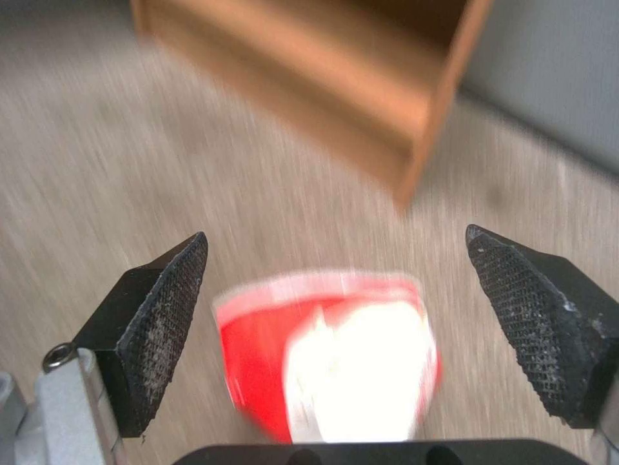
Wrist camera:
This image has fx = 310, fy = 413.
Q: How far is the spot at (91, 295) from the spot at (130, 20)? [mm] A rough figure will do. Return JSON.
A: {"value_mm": 277}
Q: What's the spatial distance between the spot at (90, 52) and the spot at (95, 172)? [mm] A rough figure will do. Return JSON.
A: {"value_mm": 134}
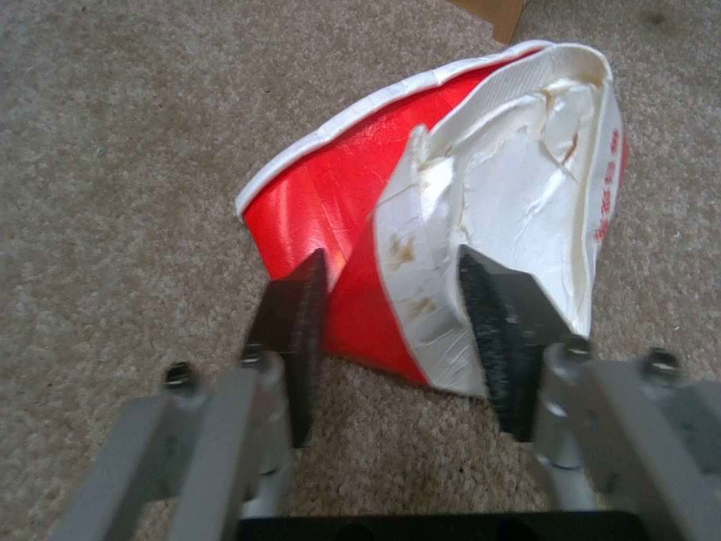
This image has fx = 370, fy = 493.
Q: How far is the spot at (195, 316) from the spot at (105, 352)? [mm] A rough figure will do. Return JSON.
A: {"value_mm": 42}
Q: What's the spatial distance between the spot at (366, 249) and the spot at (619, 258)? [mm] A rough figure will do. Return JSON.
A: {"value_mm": 141}
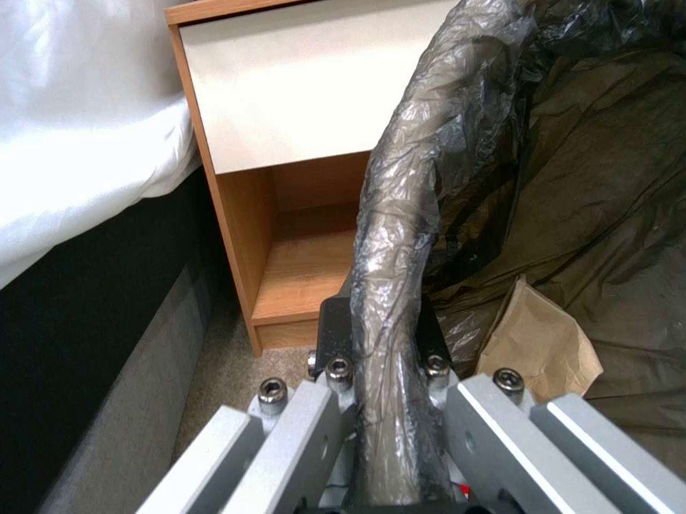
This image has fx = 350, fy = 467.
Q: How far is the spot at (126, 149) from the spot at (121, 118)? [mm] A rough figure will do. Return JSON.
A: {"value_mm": 36}
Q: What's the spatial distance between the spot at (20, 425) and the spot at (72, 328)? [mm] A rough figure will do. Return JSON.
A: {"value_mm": 68}
